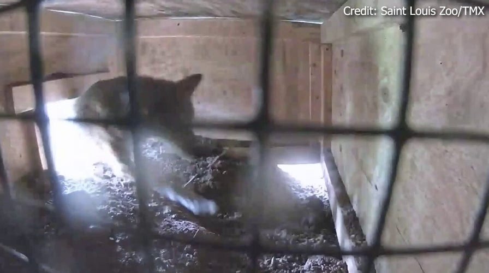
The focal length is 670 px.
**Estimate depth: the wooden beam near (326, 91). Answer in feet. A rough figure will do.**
12 ft

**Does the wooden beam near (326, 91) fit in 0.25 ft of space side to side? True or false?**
true

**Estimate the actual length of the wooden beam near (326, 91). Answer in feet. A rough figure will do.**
2 ft

